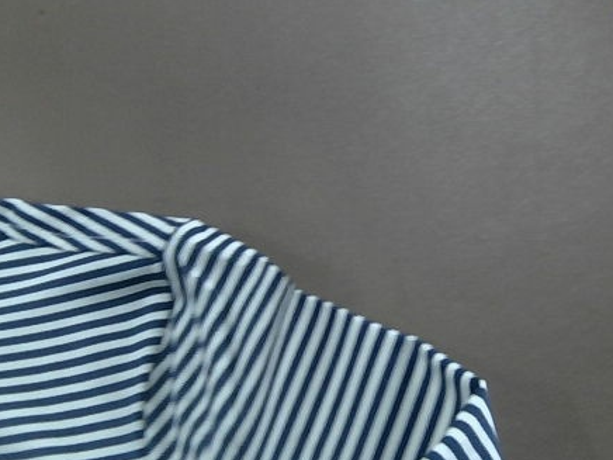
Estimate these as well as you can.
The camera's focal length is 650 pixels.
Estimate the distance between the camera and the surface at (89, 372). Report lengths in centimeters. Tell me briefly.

Maybe 23.8 centimetres.

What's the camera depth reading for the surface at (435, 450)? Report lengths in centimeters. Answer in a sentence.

It's about 16.8 centimetres away.

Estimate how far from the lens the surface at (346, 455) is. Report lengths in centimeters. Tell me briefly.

Roughly 20.0 centimetres.

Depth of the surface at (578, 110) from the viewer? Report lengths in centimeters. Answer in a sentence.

The surface at (578, 110) sits about 21.6 centimetres away.

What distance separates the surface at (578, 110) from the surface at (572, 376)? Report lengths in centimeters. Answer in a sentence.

It comes to 8.8 centimetres.

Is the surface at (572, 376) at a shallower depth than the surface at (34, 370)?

Yes

